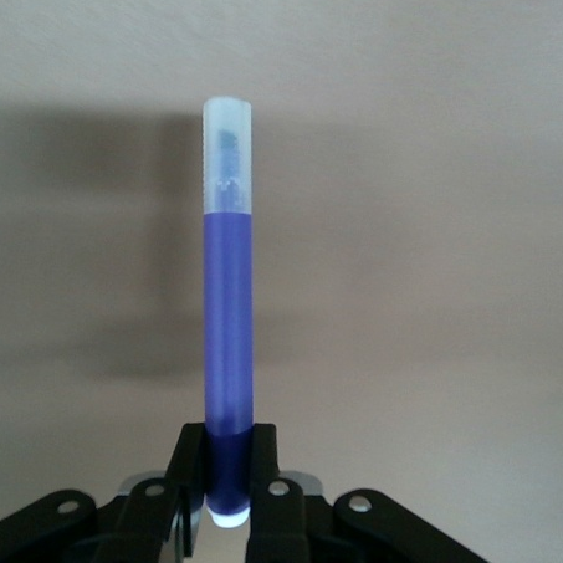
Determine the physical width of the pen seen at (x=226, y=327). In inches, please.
0.6 in
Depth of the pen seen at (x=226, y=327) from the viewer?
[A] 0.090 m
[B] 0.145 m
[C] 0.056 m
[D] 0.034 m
[B]
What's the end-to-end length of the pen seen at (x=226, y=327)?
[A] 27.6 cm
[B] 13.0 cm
[B]
